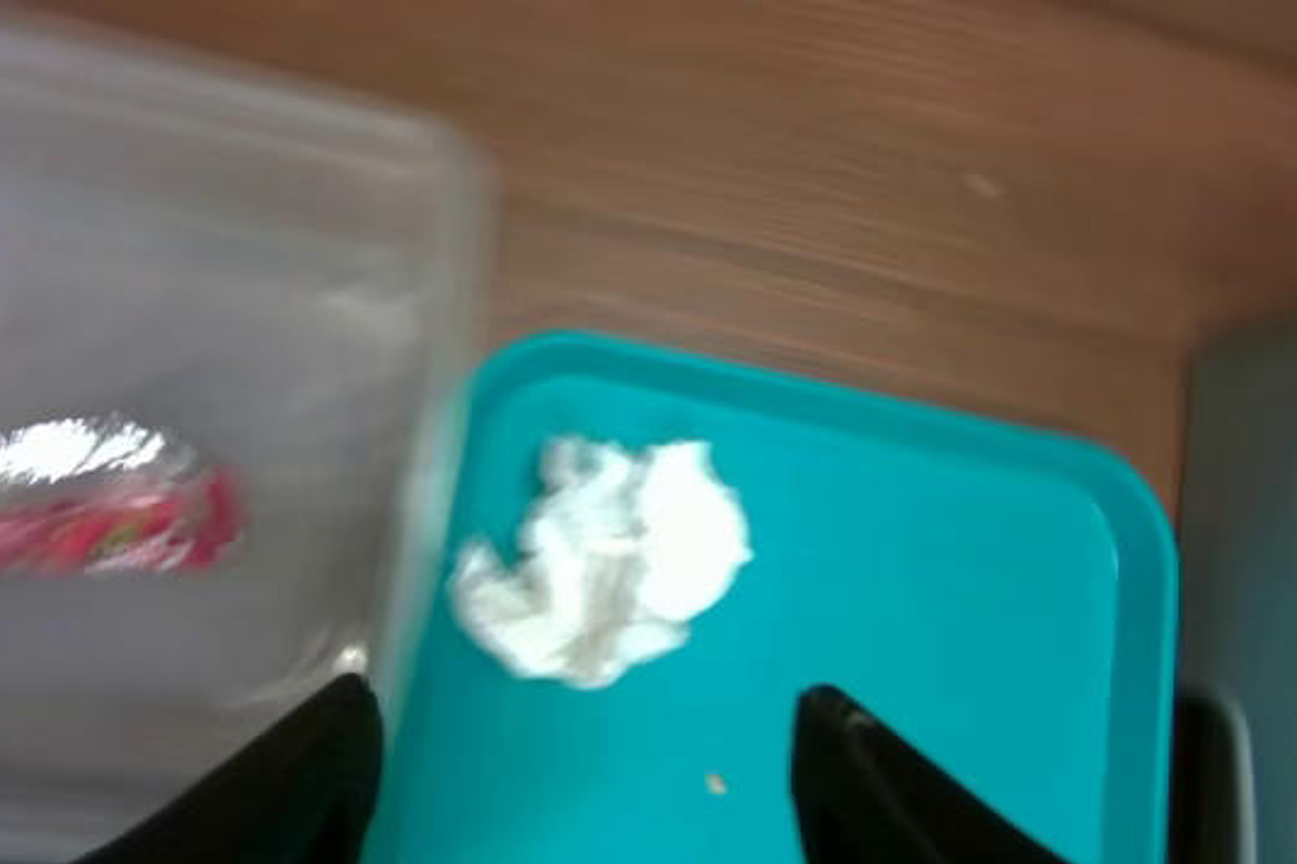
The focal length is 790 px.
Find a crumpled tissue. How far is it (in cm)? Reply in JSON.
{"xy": [606, 562], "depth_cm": 26.0}
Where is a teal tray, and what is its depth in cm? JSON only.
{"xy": [952, 654], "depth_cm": 31.5}
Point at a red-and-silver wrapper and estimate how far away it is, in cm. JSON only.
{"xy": [44, 514], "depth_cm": 26.7}
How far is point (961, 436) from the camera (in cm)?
32.1
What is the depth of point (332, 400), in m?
0.288
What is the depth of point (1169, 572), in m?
0.320
